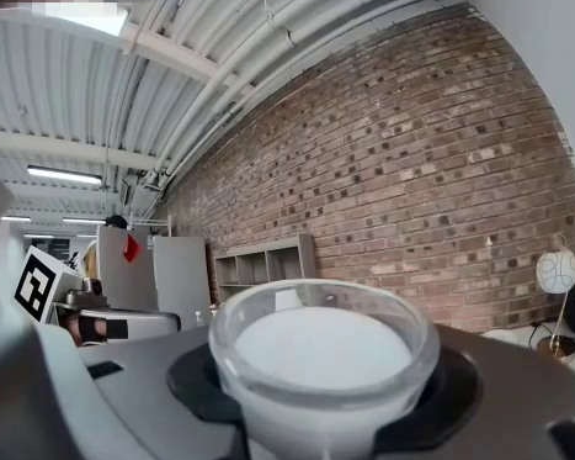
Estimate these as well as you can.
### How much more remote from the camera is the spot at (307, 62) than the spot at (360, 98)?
roughly 24.6 centimeters

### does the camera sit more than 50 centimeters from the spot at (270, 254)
yes

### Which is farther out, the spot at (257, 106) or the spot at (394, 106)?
the spot at (257, 106)

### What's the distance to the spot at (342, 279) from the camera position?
roughly 93.4 centimeters

